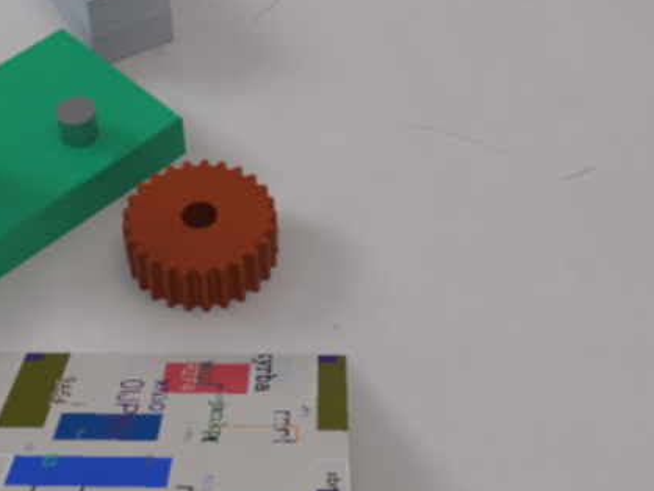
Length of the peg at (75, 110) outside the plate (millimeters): 8
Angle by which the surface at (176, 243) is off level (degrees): 0
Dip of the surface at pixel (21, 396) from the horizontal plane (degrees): 27
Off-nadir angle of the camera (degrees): 41
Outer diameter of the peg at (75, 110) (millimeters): 10
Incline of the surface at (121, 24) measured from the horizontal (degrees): 90
